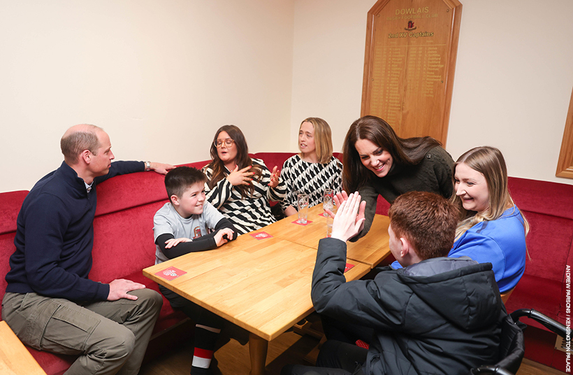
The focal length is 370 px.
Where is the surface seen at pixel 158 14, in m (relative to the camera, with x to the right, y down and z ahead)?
(-0.97, -1.32, 2.83)

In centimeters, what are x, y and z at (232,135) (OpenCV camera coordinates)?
(-39, -38, 268)

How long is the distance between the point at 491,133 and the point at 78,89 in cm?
319

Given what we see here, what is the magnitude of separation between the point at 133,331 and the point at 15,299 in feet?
1.80

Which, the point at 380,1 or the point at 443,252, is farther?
the point at 380,1

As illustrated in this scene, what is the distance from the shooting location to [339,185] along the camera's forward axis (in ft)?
10.1

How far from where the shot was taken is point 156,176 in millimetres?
2709

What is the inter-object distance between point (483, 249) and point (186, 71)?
8.52ft

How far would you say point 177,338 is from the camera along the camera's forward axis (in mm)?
2277

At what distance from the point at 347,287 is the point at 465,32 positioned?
2.84 metres

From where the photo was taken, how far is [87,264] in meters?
1.95

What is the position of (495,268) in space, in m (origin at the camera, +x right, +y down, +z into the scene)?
(0.81, 0.31, 1.45)

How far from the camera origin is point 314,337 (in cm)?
243

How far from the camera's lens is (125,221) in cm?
246

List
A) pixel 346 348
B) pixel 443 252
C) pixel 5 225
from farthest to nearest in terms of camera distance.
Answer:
1. pixel 5 225
2. pixel 346 348
3. pixel 443 252

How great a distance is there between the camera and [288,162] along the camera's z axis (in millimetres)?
3135

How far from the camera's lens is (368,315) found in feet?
3.85

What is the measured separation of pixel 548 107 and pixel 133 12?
3213 millimetres

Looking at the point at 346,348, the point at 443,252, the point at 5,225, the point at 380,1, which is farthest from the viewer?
the point at 380,1

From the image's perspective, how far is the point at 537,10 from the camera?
2854mm

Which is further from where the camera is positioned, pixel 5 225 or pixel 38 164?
pixel 38 164

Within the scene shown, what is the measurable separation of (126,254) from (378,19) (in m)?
2.99
